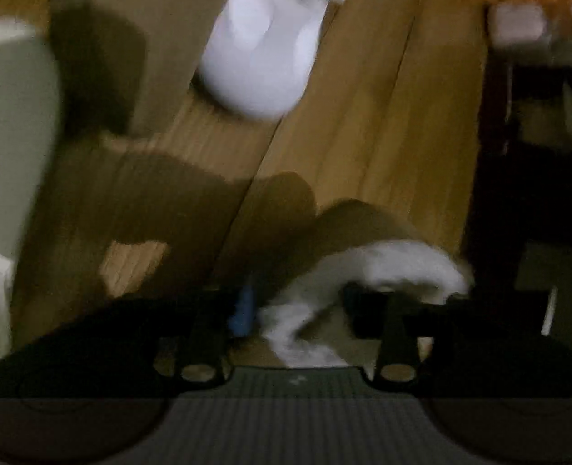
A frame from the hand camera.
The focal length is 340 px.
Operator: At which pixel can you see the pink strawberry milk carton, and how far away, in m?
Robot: no pink strawberry milk carton in this image
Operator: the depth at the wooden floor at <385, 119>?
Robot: 0.383 m
